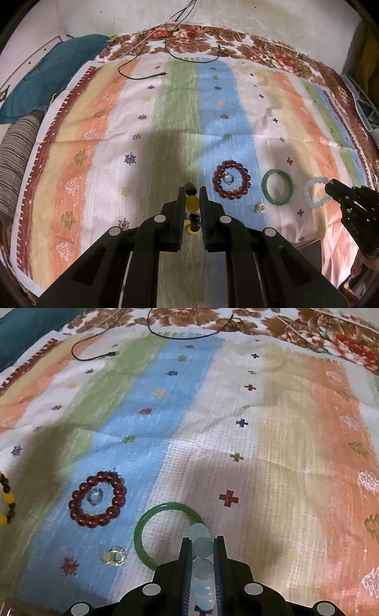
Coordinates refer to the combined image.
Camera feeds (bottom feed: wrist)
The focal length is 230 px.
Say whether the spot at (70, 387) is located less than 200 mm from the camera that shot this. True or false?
false
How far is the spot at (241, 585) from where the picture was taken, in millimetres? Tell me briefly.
From the lens, the spot at (241, 585) is about 72 mm away.
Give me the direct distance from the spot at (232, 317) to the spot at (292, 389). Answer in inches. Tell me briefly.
Measured in 3D, the distance from the spot at (232, 317) to the spot at (292, 389) is 15.0 in.
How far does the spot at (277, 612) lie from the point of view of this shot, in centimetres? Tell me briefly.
The distance from the camera to the spot at (277, 612) is 5.4 cm.
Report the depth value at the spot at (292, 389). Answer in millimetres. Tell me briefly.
From where the picture was taken, the spot at (292, 389) is about 367 mm away.
